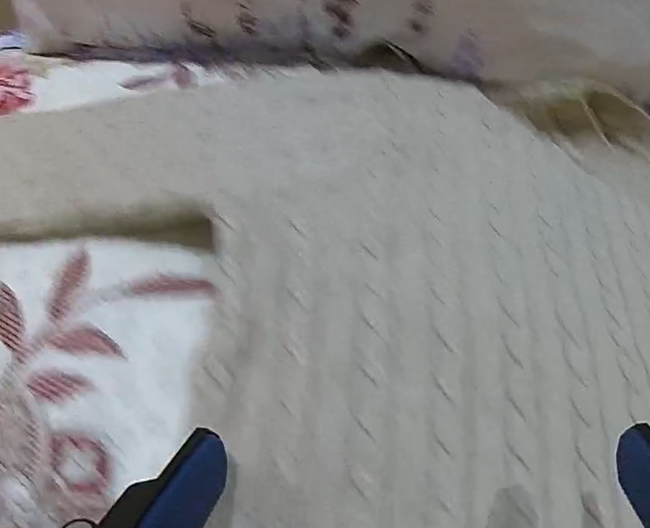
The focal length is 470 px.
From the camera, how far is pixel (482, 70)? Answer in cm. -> Roughly 27.2 centimetres from the viewpoint.
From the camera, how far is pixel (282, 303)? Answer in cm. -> Roughly 16.1 centimetres from the viewpoint.
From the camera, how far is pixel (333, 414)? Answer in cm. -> Roughly 14.0 centimetres from the viewpoint.
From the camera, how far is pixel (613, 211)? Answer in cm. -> Roughly 23.0 centimetres from the viewpoint.
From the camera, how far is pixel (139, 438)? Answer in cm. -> Roughly 13.6 centimetres from the viewpoint.
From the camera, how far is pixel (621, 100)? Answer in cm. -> Roughly 24.7 centimetres from the viewpoint.
